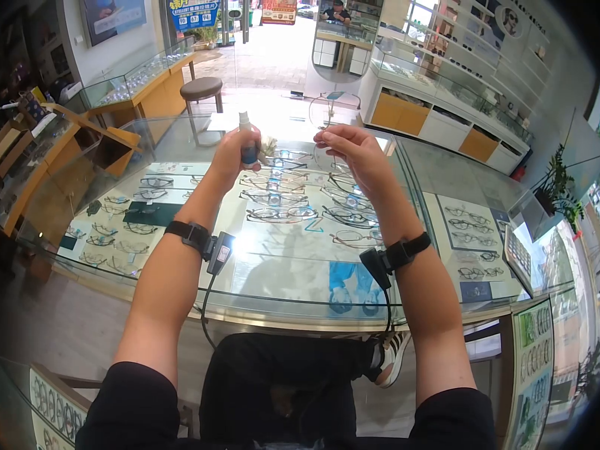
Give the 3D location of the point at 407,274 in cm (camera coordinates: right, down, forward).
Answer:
(16.2, 7.2, 31.1)

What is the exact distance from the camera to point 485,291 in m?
0.625

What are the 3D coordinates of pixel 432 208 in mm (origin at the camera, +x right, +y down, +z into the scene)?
(521, -69, 796)

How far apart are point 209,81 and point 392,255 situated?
1.807m

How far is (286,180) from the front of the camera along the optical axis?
48.1 cm

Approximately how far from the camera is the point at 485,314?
60.7 cm

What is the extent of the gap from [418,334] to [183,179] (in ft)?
2.597

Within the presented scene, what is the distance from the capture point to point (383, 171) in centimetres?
30.5

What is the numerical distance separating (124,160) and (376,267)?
62.5 centimetres

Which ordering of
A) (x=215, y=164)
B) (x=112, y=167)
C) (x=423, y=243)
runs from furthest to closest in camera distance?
(x=112, y=167), (x=215, y=164), (x=423, y=243)

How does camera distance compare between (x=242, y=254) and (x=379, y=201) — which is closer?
(x=379, y=201)

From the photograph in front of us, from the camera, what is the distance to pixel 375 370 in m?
0.552

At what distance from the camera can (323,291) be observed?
57.4 cm

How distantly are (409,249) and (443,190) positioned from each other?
2.405 feet

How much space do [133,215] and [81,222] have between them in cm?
26.8

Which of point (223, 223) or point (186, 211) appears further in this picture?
point (223, 223)

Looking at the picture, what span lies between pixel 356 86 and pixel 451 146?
1.285m

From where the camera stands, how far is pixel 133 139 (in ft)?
1.489

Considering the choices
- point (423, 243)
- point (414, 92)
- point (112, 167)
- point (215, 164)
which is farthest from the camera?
point (414, 92)

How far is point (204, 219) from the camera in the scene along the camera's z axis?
33.3 centimetres

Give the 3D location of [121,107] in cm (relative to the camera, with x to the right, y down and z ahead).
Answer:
(-164.6, -114.1, 146.1)

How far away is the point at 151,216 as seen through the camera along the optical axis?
2.040 feet
